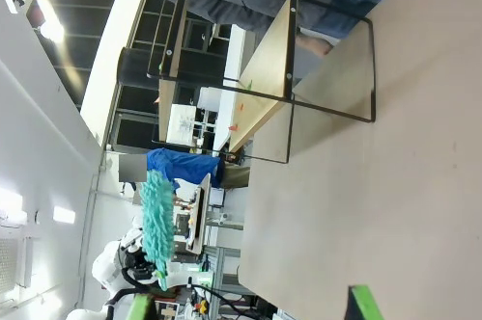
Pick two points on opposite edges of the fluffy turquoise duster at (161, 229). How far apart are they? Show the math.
Actual span ≈ 8.7 cm
Edge pixels: (143, 230), (174, 229)
Span in the image = √((174 − 143)² + (230 − 229)²) = 31 px
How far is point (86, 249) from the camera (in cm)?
541.0
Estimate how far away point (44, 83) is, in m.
3.059
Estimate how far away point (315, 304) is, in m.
0.638
